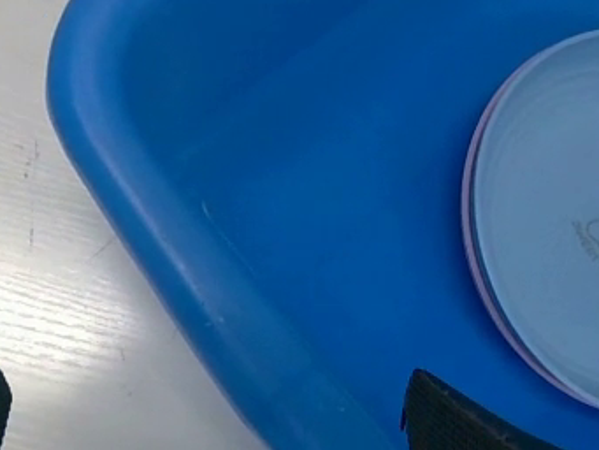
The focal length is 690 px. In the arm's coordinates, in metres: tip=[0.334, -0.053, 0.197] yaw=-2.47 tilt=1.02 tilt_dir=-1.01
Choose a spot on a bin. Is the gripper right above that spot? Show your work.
Bin: at (195, 282)
Going straight down, the gripper lands at: (149, 390)
Error right in the image ≈ 0.002 m
Error up in the image ≈ 0.029 m
Image right, in the arm's axes = (cos(yaw), sin(yaw)) = (cos(-2.47), sin(-2.47)) = (-0.783, -0.622)
Image up, in the arm's axes = (-sin(yaw), cos(yaw)) = (0.622, -0.783)
Move = error right * image right + error up * image up = 0.002 * (-0.783, -0.622) + 0.029 * (0.622, -0.783) = (0.016, -0.024) m
New position = tip + move = (0.334, -0.053) + (0.016, -0.024) = (0.350, -0.077) m
Distance to move = sqrt(0.016^2 + (-0.024)^2) = 0.029 m
Lined up (within 0.02 m)? 0.029 >= 0.02, so no
